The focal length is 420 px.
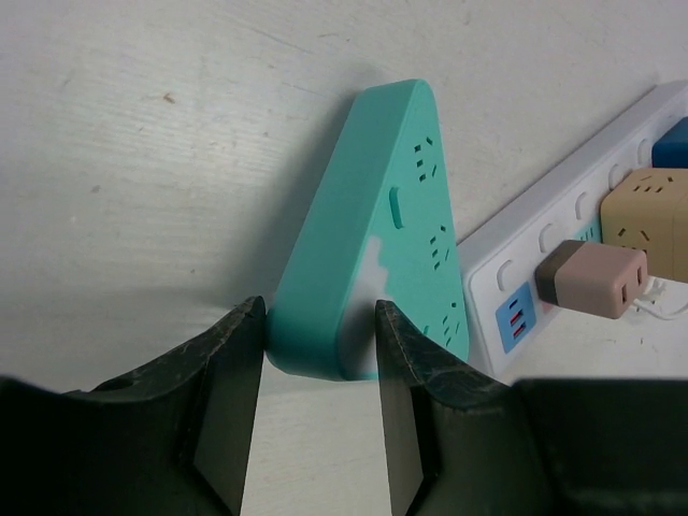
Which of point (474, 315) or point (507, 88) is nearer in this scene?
point (474, 315)

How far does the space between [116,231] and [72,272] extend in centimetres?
2.1

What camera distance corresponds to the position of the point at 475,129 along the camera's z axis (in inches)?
9.80

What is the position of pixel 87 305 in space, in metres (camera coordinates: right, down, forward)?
(-0.092, 0.016, 0.155)

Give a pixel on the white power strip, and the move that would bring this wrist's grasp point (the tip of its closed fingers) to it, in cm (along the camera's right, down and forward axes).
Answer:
[570, 194], offset (15.1, -5.9, 11.2)

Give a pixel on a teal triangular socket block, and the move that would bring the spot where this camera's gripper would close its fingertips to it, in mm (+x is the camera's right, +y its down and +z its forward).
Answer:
[376, 238], offset (20, -25, -1)

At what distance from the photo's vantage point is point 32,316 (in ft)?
0.480

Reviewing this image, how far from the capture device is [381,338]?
117 mm

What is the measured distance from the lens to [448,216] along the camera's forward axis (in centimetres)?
19.2

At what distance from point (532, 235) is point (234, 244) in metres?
0.175

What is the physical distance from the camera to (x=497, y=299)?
239 mm

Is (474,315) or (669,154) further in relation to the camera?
(669,154)

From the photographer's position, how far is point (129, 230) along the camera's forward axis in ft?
0.520

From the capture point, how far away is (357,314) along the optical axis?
13.8 cm

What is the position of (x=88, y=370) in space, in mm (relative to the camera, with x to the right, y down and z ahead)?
(-94, 41, 159)

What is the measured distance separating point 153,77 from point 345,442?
20.2 cm

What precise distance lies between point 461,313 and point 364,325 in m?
0.085

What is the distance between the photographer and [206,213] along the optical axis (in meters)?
0.173

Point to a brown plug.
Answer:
(590, 280)

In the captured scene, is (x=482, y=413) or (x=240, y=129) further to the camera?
(x=240, y=129)
